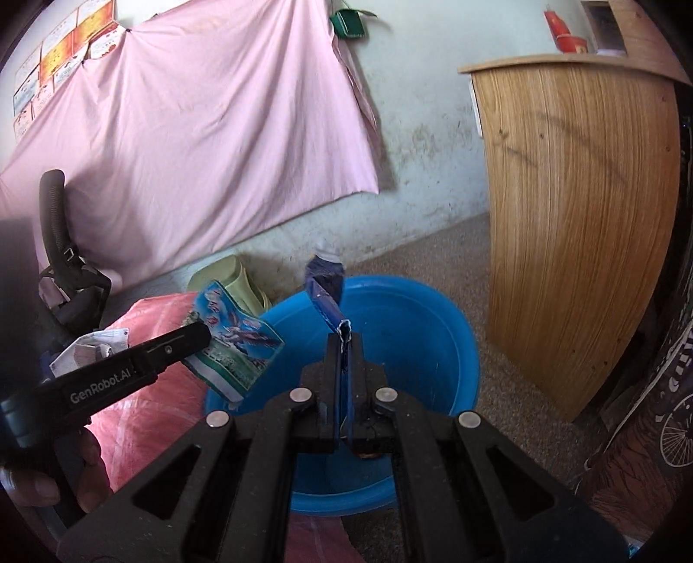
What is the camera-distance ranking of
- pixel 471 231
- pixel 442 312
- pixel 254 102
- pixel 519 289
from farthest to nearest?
pixel 471 231 → pixel 254 102 → pixel 519 289 → pixel 442 312

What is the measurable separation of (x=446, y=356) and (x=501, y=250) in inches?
15.43

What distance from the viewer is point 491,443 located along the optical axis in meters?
0.054

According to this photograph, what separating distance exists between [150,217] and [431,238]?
1282mm

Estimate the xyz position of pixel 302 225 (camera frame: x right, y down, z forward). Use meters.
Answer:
(-0.167, -0.210, 1.098)

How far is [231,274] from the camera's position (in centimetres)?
86.5

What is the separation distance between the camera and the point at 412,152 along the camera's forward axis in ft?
3.536

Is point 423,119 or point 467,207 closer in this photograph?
point 423,119

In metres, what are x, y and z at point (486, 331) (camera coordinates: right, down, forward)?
(0.420, 0.164, 0.684)

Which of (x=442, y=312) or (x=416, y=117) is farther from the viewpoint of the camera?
(x=416, y=117)

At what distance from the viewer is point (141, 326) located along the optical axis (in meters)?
0.288

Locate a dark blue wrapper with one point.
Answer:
(327, 295)

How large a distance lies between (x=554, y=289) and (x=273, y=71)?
1065 millimetres

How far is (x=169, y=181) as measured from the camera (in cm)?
81.4

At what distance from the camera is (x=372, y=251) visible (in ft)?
4.105

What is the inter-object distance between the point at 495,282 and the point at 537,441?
0.419 meters

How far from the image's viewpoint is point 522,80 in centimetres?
25.2

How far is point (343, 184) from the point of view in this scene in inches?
40.90
